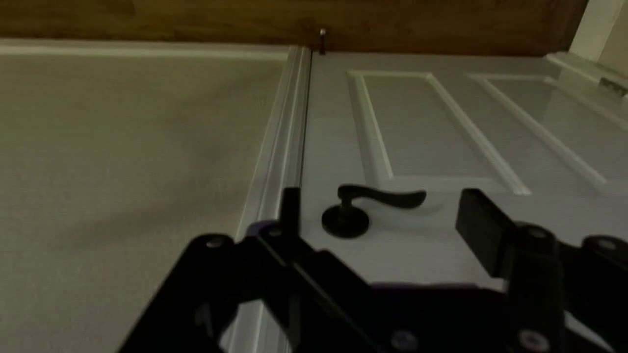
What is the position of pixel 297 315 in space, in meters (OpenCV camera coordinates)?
(-0.005, 0.039, 0.103)

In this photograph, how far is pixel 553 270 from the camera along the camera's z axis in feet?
0.309

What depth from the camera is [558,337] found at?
7.1 cm

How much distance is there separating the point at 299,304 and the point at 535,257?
0.067m

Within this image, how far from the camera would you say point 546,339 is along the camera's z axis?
0.069m

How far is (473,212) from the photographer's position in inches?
5.97

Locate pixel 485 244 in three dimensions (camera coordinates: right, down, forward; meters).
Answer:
(0.066, 0.026, 0.141)

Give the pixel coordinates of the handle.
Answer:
[345,221]

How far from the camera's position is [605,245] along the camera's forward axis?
0.372 ft

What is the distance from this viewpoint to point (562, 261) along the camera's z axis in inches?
4.48

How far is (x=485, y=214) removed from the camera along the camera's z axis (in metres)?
0.141

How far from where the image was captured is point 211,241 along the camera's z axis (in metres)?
0.113
